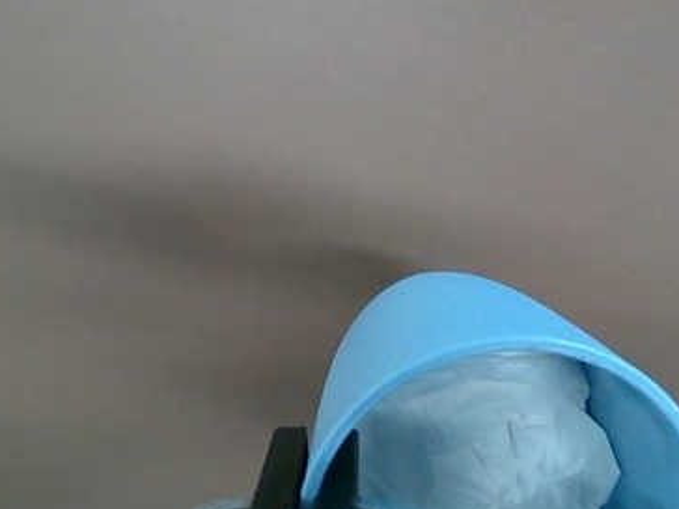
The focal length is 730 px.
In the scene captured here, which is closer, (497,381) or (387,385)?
(387,385)

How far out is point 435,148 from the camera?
1.051 ft

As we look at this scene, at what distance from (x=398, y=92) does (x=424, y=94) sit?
0.012m

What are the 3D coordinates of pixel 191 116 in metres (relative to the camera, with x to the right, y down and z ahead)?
(-0.063, -0.059, 0.307)

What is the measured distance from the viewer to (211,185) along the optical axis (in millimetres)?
315

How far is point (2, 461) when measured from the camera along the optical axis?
33.7 centimetres

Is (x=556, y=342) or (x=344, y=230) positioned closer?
(x=556, y=342)

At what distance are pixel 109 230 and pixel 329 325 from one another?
0.106 m

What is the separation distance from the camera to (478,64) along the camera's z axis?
313 millimetres

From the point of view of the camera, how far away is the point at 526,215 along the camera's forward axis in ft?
1.089

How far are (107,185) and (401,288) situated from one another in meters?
0.148

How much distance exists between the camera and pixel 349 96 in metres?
0.311

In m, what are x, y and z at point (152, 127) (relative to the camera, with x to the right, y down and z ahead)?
(-0.080, -0.054, 0.306)

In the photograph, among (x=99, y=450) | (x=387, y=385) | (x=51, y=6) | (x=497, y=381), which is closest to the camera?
(x=387, y=385)

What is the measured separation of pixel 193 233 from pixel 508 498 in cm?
18.2

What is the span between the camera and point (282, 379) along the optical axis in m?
0.340

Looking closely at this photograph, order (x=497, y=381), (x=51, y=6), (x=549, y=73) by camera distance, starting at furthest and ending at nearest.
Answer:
(x=549, y=73)
(x=51, y=6)
(x=497, y=381)

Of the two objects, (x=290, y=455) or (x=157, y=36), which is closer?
(x=290, y=455)

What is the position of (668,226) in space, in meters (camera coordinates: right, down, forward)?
(0.157, -0.014, 0.340)

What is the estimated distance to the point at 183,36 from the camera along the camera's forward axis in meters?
0.298

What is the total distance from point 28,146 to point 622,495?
0.257 m

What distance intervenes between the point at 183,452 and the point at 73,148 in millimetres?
147

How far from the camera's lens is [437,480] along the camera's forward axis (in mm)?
198
